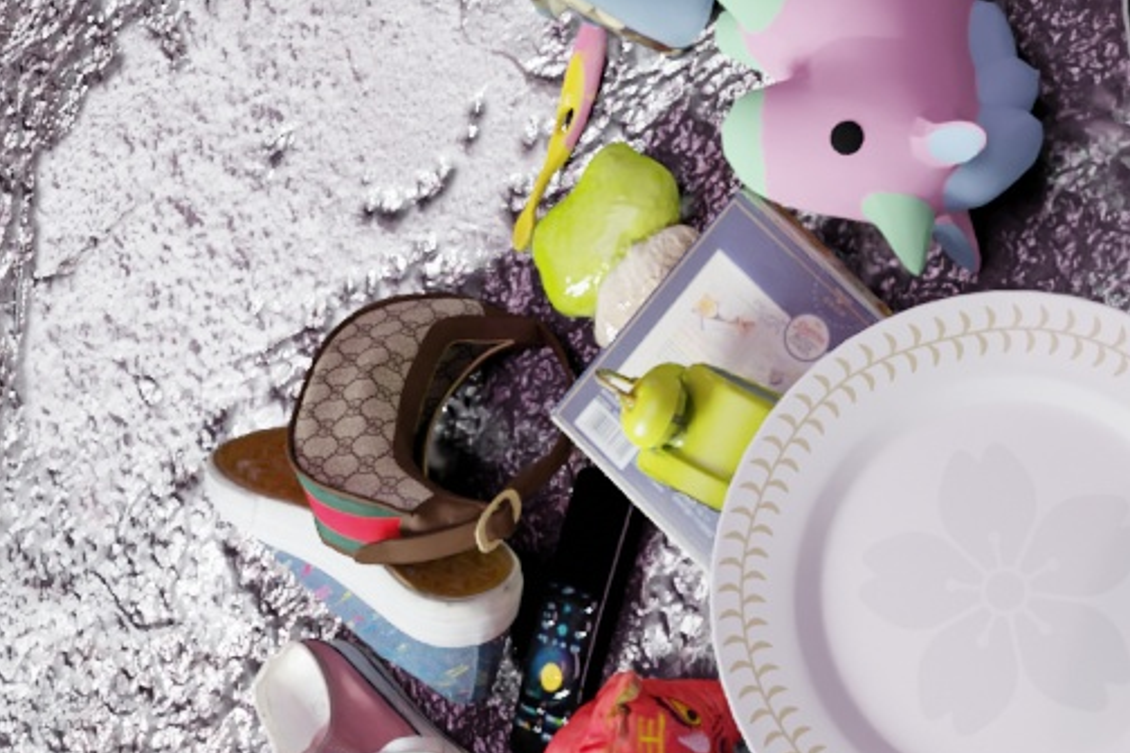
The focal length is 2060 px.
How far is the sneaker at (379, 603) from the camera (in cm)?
109.2
